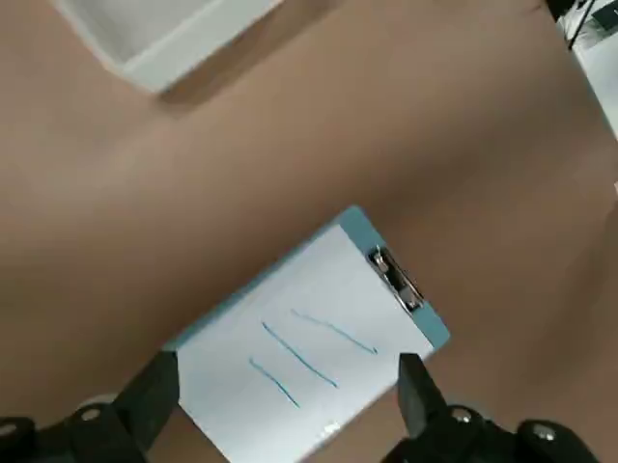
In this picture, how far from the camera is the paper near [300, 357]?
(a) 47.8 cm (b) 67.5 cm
a
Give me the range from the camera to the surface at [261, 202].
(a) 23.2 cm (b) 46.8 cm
b
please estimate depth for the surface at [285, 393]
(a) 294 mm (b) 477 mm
b
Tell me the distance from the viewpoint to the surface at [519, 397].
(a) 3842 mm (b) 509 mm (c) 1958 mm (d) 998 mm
b
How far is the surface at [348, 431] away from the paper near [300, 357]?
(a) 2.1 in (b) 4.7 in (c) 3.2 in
b
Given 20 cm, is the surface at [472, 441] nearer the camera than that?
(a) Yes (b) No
a
